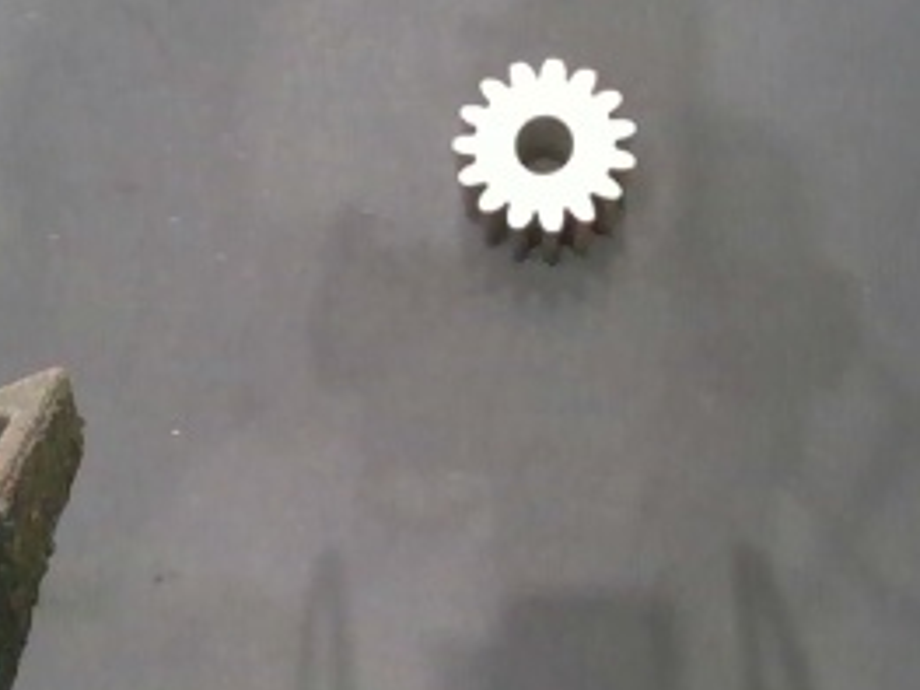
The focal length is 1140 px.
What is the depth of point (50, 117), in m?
0.305
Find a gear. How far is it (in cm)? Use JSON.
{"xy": [547, 159], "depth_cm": 28.3}
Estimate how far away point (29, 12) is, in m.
0.308
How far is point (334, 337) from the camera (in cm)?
29.1
